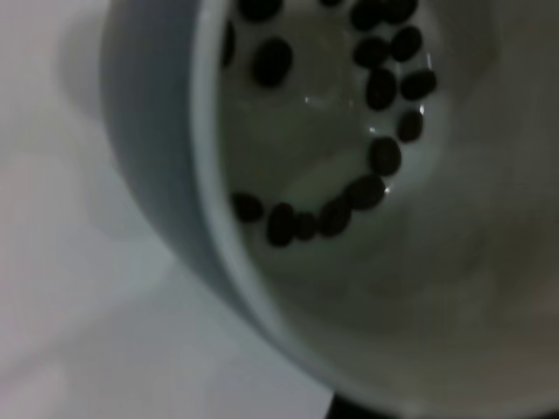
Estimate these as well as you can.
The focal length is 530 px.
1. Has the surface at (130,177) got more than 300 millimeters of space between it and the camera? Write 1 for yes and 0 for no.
0
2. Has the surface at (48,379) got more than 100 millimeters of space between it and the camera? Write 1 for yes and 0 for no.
1
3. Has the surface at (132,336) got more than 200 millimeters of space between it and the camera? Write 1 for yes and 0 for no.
0
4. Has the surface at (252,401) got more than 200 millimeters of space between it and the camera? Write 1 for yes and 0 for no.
0
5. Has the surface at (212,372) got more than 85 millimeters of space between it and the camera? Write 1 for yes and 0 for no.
1
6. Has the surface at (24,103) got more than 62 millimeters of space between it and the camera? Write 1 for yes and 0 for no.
1
